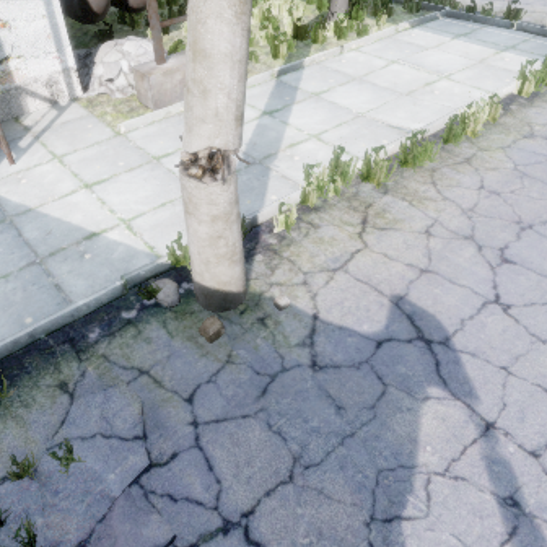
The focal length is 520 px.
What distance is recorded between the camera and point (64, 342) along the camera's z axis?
4579 millimetres

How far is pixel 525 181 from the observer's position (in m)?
6.33

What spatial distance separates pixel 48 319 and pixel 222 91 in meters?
2.60

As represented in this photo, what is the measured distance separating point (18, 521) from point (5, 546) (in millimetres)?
148

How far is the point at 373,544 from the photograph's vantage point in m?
3.41

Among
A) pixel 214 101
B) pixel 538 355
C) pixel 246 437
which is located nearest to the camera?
pixel 214 101

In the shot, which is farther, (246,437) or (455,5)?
(455,5)

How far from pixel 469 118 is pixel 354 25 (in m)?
4.70

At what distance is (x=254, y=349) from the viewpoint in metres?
4.52

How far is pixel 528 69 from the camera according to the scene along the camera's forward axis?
8.83 meters

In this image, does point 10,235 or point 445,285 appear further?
point 10,235

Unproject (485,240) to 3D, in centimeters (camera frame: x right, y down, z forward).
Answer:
(218, -37, 554)

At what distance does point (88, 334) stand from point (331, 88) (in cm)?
588

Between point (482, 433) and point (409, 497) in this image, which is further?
point (482, 433)

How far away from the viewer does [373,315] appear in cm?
479

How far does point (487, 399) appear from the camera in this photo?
13.6 feet

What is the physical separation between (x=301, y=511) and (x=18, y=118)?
737 cm

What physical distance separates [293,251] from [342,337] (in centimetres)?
121

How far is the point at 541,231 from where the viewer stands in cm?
562

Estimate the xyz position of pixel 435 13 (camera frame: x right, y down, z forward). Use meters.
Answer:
(3.42, -5.54, 10.84)

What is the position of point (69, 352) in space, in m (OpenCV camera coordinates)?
(-1.79, 0.67, 4.50)

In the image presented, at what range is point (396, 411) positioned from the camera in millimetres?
4088

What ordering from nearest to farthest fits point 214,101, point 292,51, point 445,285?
point 214,101 → point 445,285 → point 292,51
